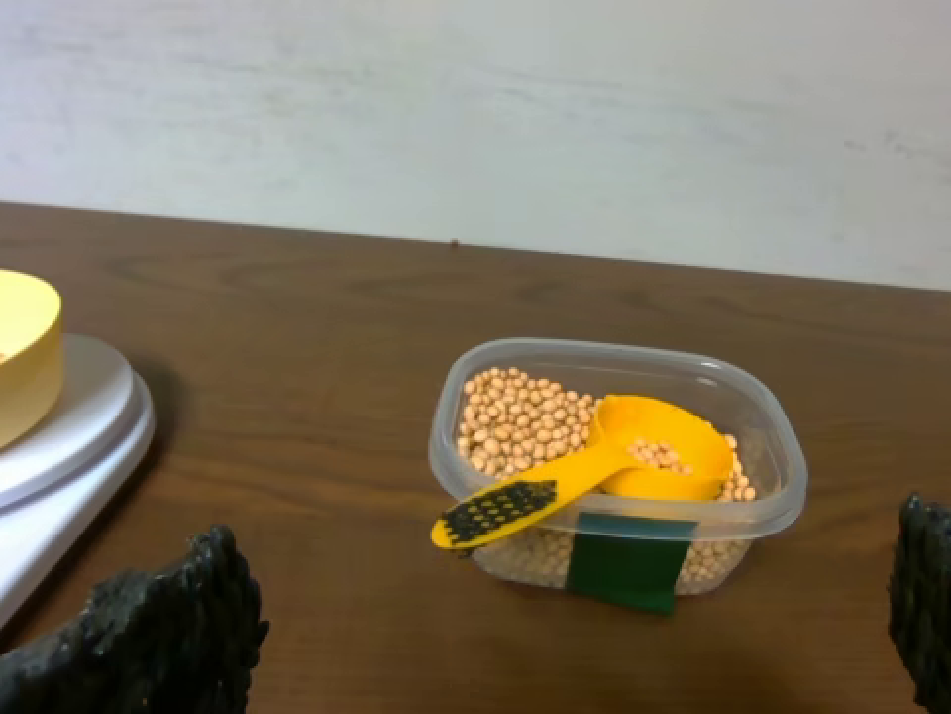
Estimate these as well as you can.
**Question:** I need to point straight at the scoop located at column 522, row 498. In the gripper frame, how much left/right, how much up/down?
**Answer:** left 0.4 inches / down 2.7 inches

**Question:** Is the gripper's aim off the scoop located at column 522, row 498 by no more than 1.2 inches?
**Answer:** no

